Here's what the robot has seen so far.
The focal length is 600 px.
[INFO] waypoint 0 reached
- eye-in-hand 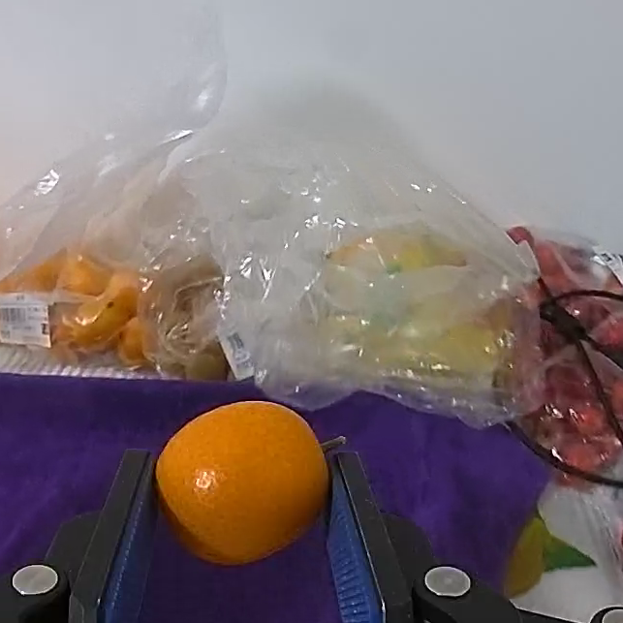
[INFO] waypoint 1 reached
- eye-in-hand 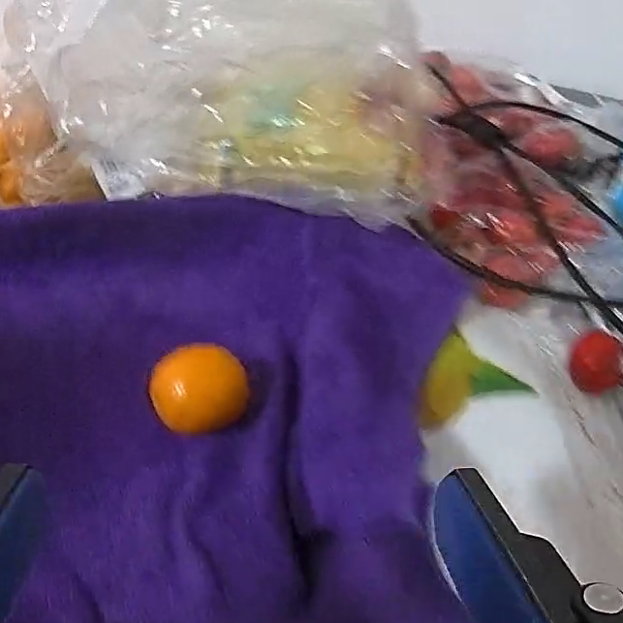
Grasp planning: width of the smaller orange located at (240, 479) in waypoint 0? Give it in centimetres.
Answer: around 3.2 cm
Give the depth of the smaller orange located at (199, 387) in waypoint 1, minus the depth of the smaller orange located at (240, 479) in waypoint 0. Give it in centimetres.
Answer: 9.8 cm
